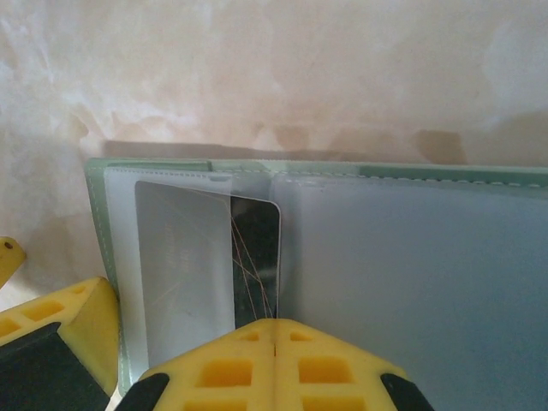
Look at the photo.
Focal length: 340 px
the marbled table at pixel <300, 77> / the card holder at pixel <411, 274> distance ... 5.6 centimeters
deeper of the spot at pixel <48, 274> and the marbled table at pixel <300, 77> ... the spot at pixel <48, 274>
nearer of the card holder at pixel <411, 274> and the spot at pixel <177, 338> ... the card holder at pixel <411, 274>
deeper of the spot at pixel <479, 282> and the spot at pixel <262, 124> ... the spot at pixel <262, 124>
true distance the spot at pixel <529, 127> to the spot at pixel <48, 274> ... 20.0 centimeters
